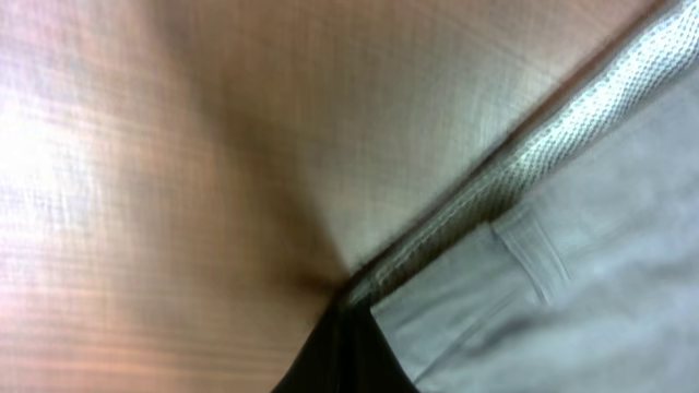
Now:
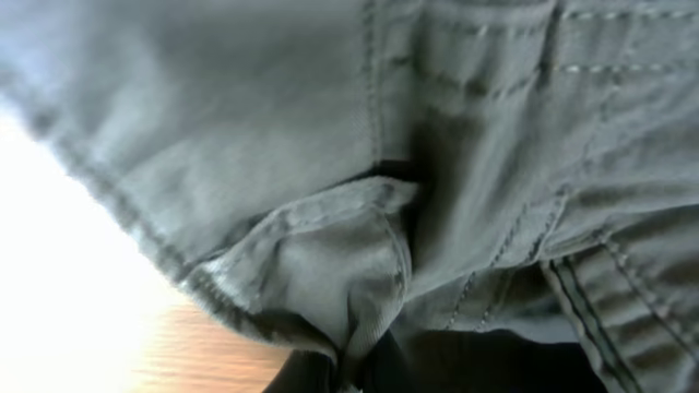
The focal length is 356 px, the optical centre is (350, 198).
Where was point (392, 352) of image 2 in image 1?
on the gripper
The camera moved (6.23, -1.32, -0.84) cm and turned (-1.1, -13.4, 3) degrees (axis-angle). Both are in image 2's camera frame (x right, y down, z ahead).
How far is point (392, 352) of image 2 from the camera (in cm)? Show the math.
In image 1: it moves with the camera, so can't triangulate
Estimated depth ~ 6.7 cm
